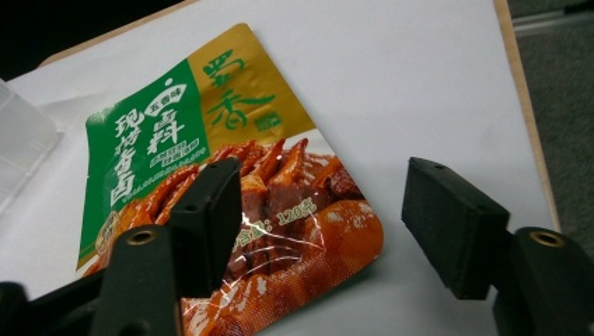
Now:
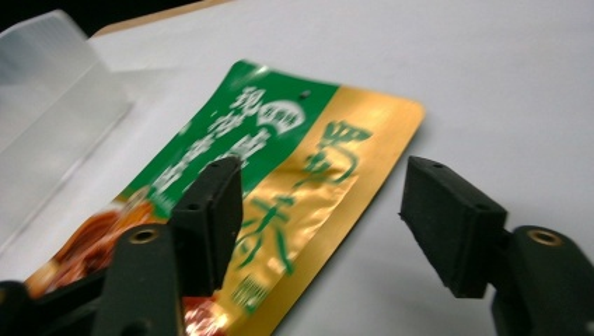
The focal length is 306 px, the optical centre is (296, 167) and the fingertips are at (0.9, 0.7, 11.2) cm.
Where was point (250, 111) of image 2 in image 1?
[138, 121]
